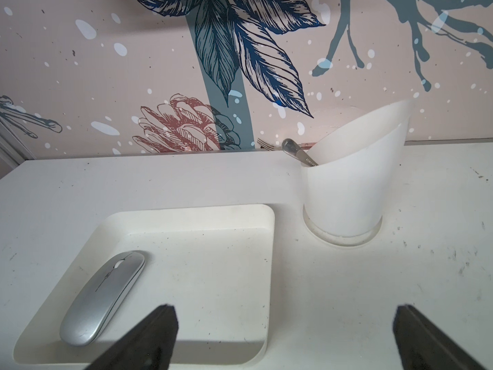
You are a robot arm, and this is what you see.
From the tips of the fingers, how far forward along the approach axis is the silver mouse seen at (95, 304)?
about 12 centimetres
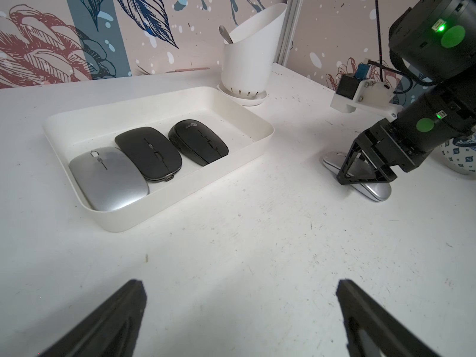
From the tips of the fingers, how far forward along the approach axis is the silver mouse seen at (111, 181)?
about 13 centimetres
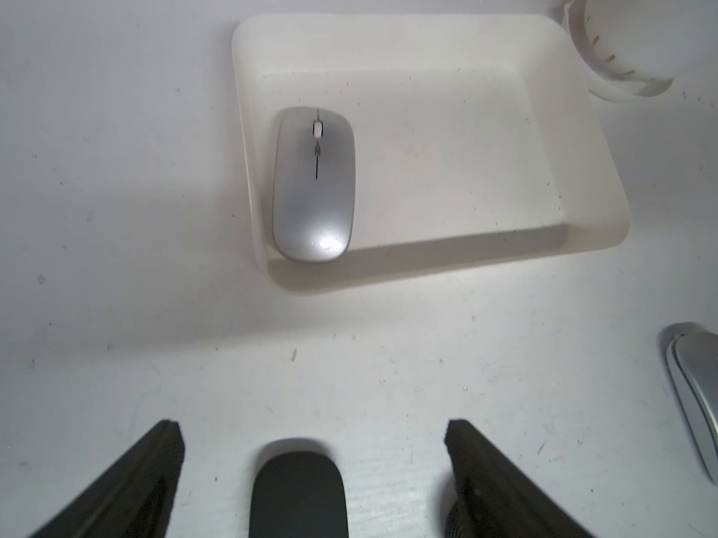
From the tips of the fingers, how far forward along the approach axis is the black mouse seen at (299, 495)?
about 4 centimetres
